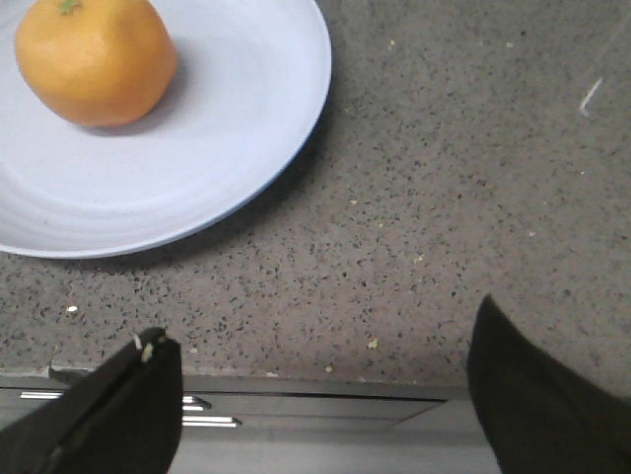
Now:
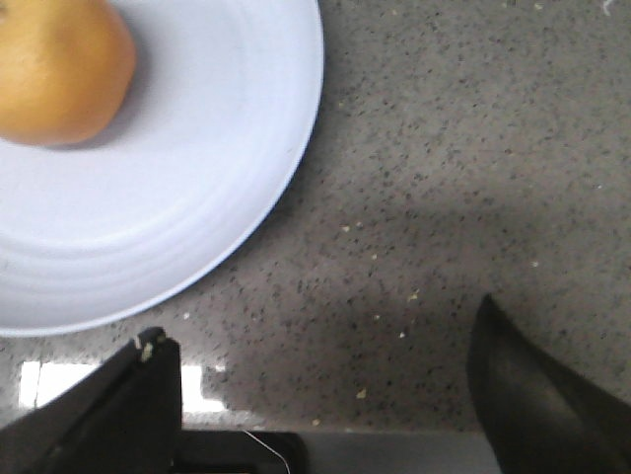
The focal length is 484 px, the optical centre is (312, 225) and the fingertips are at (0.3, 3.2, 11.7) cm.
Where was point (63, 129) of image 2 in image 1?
[114, 98]
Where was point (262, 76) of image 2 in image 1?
[280, 85]
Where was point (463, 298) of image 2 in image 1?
[467, 261]
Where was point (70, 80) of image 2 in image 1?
[126, 57]
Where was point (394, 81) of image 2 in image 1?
[392, 94]
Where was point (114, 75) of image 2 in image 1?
[160, 63]
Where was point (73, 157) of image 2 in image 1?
[115, 140]
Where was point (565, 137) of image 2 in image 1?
[545, 135]
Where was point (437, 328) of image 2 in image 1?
[443, 286]
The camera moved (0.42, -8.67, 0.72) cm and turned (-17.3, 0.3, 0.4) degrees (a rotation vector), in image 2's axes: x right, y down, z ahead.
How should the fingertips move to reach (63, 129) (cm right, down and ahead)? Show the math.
Match in image 1: (114, 98)
Lens distortion: small
With the camera's turn undone = (114, 98) rotated by (17.3, -0.3, -0.4) degrees = (81, -76)
Disparity in y = -76 - 129 = -205 px
Pixels from centre = -76 - 225 = -301 px
Depth = (focal length × move down - pixels from centre × move ahead) / disparity = (484 × (-8.67) - (-301) × 0.72) / (-205) = (-4196.28 - (-216.72)) / (-205) = -3979.56 / (-205) = 19.4 cm
Right of the camera = (x - centre x) × depth / focal length = (63 - 312) × 19.4 / 484 = -10.0 cm
Down from the camera = (y - centre y) × depth / focal length = (129 - 225) × 19.4 / 484 = -3.8 cm
Offset = (right, down, depth) - fingertips = (-10.0, -3.8, 19.4) - (0.3, 3.2, 11.7) = (-10.3, -7.0, 7.7) cm
If I closed now, would that point be between the fingertips? no
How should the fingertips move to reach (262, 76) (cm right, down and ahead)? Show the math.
Match in image 1: (280, 85)
Lens distortion: small
With the camera's turn undone = (280, 85) rotated by (17.3, -0.3, -0.4) degrees = (271, -94)
Disparity in y = -94 - 76 = -170 px
Pixels from centre = -94 - 225 = -319 px
Depth = (focal length × move down - pixels from centre × move ahead) / disparity = (484 × (-8.67) - (-319) × 0.72) / (-170) = (-4196.28 - (-229.68)) / (-170) = -3966.6 / (-170) = 23.3 cm
Right of the camera = (x - centre x) × depth / focal length = (262 - 312) × 23.3 / 484 = -2.4 cm
Down from the camera = (y - centre y) × depth / focal length = (76 - 225) × 23.3 / 484 = -7.2 cm
Offset = (right, down, depth) - fingertips = (-2.4, -7.2, 23.3) - (0.3, 3.2, 11.7) = (-2.7, -10.4, 11.6) cm
If I closed now, would that point be between the fingertips? no
